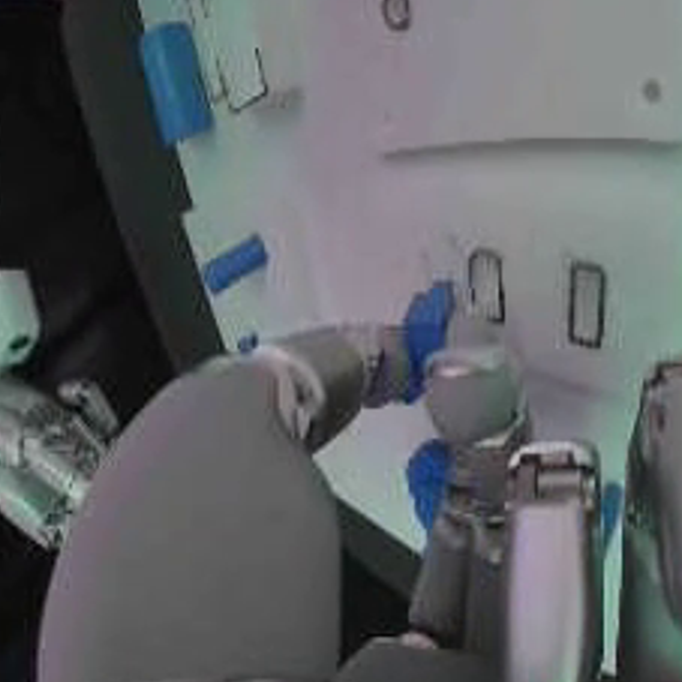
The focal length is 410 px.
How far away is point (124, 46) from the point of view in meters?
0.32

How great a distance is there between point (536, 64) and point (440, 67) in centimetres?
3.3

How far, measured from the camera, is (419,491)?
0.20 m

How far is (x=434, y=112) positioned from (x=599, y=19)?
0.06m

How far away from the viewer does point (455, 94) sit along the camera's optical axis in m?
0.12

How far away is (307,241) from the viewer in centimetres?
21.7

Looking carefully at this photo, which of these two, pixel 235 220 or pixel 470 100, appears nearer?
pixel 470 100

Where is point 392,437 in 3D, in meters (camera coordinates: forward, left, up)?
(0.235, -0.030, -0.045)

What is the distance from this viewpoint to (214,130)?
0.824 feet

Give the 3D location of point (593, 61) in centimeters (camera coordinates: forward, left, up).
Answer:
(8.4, -6.2, 6.0)

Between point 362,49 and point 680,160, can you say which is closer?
point 680,160

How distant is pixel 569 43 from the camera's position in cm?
8.7

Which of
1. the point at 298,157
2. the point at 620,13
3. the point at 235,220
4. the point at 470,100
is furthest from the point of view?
the point at 235,220

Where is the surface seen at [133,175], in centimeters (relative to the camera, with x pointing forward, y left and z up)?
(42.3, 23.5, 15.3)

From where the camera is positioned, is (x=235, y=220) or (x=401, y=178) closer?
(x=401, y=178)

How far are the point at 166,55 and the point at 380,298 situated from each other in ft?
0.58

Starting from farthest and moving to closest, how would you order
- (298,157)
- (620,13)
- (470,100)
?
(298,157) > (470,100) > (620,13)

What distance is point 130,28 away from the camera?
29.7 cm

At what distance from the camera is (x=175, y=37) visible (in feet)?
0.72

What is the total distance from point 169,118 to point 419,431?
0.21 meters

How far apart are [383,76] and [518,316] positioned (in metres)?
0.09

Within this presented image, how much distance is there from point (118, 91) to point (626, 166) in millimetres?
449

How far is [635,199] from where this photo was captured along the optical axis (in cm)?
9.2
